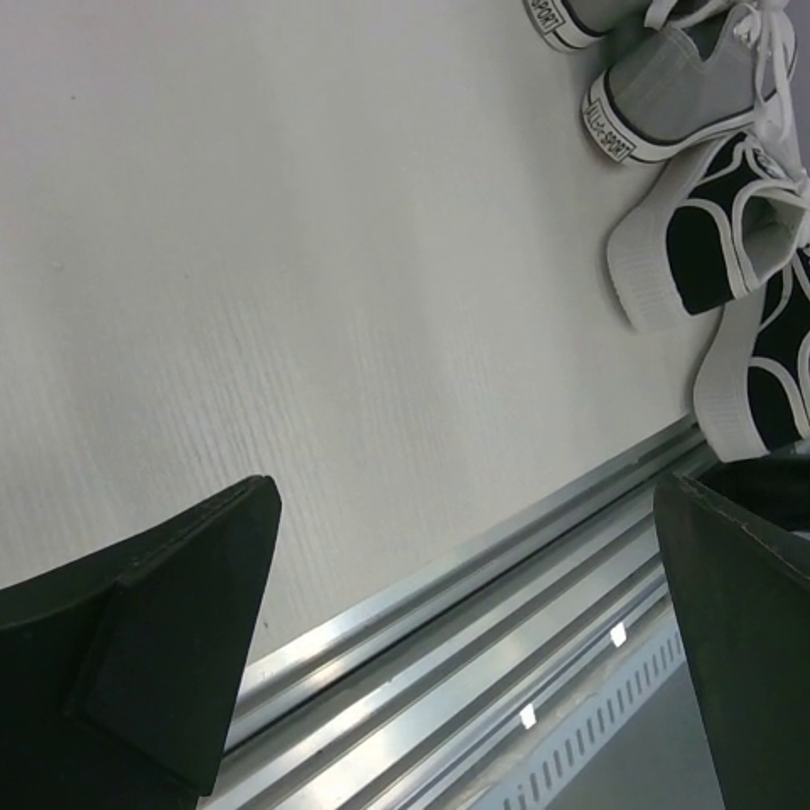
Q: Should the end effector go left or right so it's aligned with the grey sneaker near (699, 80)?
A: Right
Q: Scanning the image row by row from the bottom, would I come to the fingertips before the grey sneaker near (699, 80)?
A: Yes
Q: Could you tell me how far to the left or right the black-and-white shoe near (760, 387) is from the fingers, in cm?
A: Right: 21.1 cm
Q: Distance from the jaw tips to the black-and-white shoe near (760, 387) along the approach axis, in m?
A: ~0.232 m
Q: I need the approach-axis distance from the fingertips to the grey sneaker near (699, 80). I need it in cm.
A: ~31.8 cm
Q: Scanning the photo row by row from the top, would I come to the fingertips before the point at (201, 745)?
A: Yes
